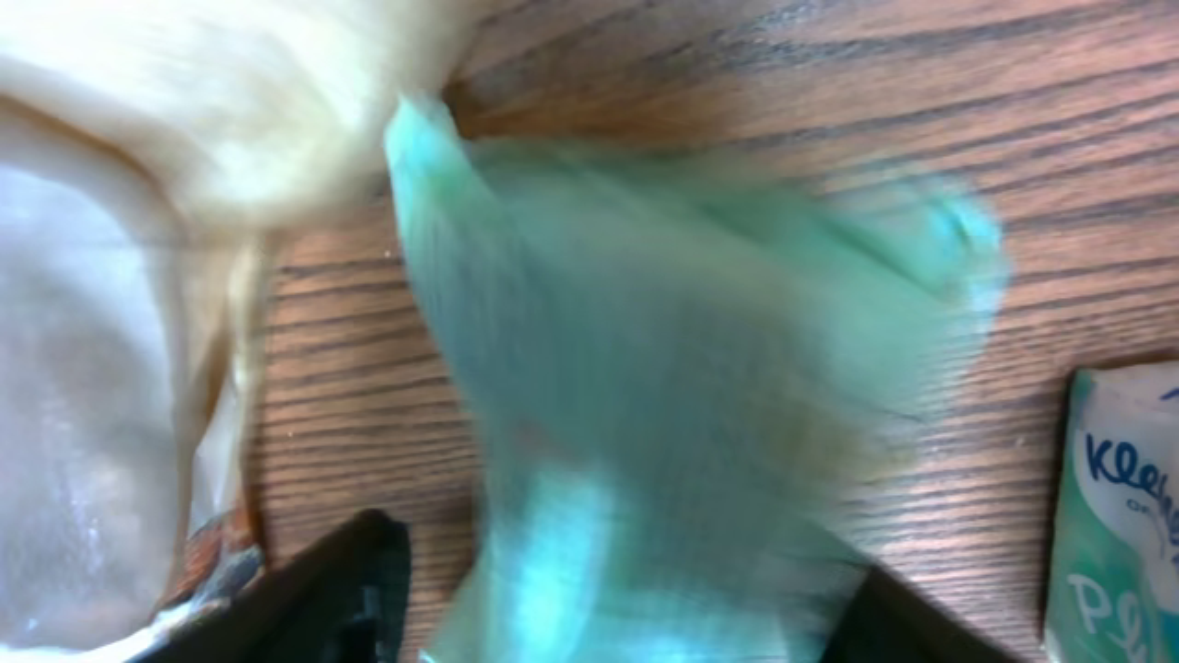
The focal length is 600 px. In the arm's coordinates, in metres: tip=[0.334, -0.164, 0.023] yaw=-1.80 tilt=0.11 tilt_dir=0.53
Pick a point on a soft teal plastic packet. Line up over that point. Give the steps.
Soft teal plastic packet: pixel (680, 369)
Spot straight below the gripper: (596, 453)
Gap right in the image ≈ 0.015 m
Gap up in the image ≈ 0.020 m
Image right, in the arm's axes = (cos(yaw), sin(yaw)) = (cos(-1.80), sin(-1.80)) = (-0.227, -0.974)
Image up, in the arm's axes = (-sin(yaw), cos(yaw)) = (0.974, -0.227)
Move = gap right × image right + gap up × image up = 0.015 × (-0.227, -0.974) + 0.020 × (0.974, -0.227) = (0.016, -0.019) m
New position = tip + move = (0.334, -0.164) + (0.016, -0.019) = (0.350, -0.183) m
Length of the move = √(0.016² + (-0.019)²) = 0.025 m
Lined up before moving (within 0.02 m)? 0.025 ≥ 0.02, so no
